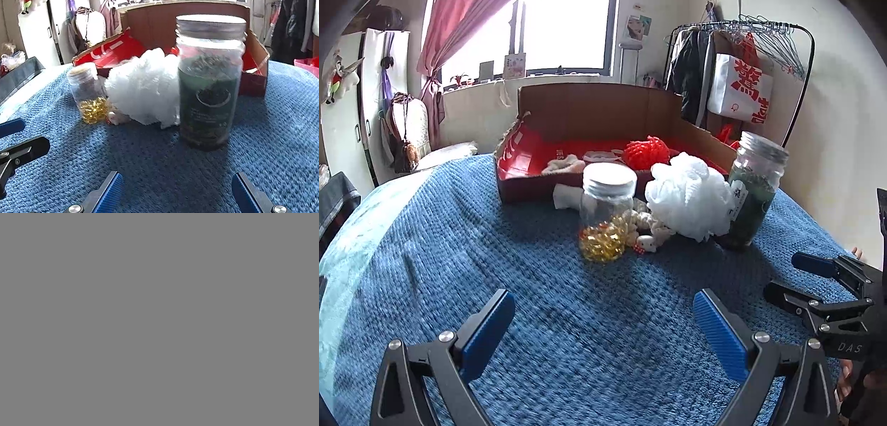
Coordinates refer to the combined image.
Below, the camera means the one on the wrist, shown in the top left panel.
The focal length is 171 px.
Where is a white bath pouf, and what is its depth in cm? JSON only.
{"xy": [147, 88], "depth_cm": 15.6}
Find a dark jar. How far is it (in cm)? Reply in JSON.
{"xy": [209, 82], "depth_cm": 13.0}
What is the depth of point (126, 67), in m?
0.17
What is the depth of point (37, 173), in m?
0.16
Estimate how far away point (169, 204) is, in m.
0.13
